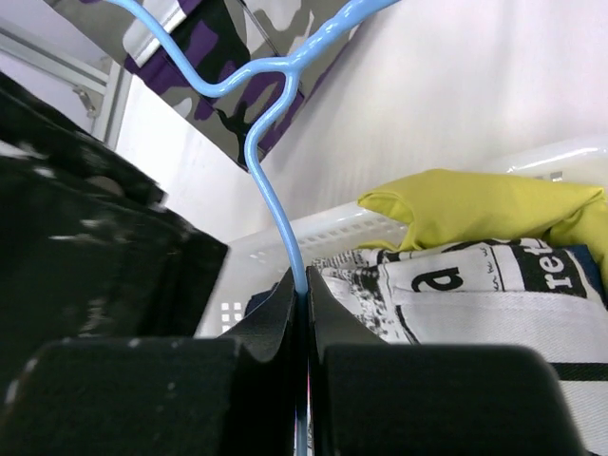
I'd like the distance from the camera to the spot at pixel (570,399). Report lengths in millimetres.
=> Roughly 161 millimeters.
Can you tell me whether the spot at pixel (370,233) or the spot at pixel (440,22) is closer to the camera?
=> Pretty sure it's the spot at pixel (370,233).
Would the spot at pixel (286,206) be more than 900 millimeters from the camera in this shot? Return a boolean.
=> false
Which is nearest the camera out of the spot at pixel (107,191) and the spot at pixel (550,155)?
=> The spot at pixel (107,191) is closer.
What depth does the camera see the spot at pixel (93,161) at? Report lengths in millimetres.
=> It's about 162 millimeters away.
